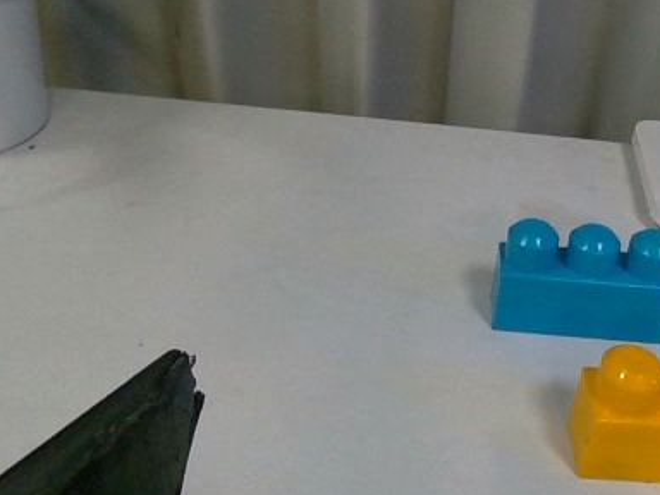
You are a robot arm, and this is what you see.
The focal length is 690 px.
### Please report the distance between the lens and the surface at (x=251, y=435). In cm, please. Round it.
The surface at (x=251, y=435) sits about 33 cm away.

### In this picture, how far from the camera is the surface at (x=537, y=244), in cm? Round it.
Somewhere near 35 cm.

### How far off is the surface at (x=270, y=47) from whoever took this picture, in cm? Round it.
69 cm from the camera.

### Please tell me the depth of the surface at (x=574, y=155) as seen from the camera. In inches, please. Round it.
Roughly 22 in.

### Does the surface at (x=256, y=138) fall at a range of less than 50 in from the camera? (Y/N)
Y

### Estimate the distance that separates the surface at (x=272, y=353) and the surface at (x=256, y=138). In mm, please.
275 mm

